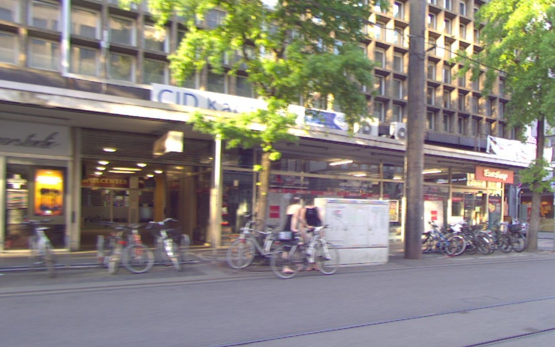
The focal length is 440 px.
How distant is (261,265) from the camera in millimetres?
10004

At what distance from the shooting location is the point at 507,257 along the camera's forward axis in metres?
12.4

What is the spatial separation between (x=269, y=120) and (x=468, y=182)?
14082 millimetres

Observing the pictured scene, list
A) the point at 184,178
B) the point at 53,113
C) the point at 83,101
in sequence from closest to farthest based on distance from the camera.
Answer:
the point at 83,101 < the point at 53,113 < the point at 184,178

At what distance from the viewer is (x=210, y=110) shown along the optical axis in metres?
12.0

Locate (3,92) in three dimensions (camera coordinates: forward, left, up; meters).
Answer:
(10.20, 5.56, 1.55)

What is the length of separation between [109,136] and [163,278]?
8.16 m

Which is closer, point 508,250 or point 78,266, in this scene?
point 78,266

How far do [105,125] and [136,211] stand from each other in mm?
19045

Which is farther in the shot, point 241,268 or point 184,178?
point 184,178

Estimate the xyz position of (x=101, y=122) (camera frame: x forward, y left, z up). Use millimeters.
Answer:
(13122, 4729, 1293)

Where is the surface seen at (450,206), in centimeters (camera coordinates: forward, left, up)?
(2236, -914, -163)

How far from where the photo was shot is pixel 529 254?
13.4m

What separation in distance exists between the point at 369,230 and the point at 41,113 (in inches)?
339

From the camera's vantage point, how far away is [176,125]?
42.4 ft

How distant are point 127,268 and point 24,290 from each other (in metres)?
2.03

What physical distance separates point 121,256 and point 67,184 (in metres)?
4.56

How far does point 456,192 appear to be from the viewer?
19948 mm

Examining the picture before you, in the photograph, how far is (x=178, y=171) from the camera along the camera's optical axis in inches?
777

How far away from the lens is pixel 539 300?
22.8 ft

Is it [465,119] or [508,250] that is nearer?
[508,250]

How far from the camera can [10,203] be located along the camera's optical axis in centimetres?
1253

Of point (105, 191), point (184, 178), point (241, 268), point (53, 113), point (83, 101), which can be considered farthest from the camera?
point (105, 191)
